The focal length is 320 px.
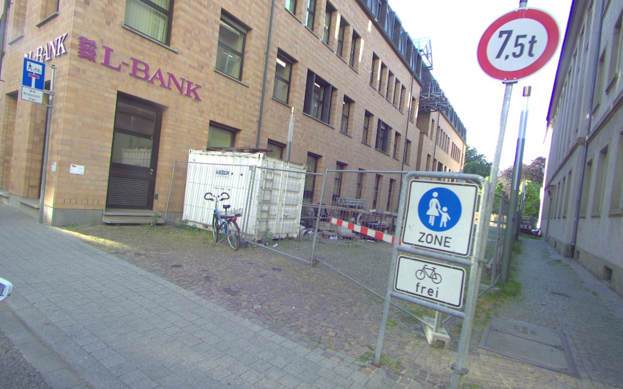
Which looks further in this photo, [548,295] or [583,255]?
[583,255]

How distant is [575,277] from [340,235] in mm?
7370

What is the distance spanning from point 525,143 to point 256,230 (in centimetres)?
699

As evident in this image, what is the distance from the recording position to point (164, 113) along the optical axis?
393 inches

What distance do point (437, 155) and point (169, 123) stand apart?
113ft

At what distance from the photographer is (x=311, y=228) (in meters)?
14.2

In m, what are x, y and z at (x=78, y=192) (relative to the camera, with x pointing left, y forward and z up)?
(5.96, 8.14, 0.27)

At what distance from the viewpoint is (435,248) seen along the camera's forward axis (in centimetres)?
276

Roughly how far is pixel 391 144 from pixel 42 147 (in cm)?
2160

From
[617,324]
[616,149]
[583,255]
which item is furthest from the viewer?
[583,255]

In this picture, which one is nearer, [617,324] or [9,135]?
[617,324]

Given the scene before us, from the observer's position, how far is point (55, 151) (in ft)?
25.9

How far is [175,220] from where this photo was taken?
33.8 ft

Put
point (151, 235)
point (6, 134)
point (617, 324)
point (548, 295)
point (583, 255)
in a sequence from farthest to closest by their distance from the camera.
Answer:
point (583, 255) → point (6, 134) → point (151, 235) → point (548, 295) → point (617, 324)

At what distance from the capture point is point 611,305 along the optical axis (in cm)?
664

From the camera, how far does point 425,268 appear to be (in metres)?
8.02

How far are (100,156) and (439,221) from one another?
8.89 meters

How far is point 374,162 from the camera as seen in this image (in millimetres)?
23041

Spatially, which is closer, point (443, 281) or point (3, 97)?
point (443, 281)

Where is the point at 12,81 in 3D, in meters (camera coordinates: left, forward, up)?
(9.80, 10.44, 3.81)

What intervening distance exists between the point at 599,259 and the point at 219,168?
1149cm

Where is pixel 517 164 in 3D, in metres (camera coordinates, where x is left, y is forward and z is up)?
(-4.87, 7.63, 0.88)

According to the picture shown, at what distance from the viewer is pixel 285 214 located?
32.1 feet
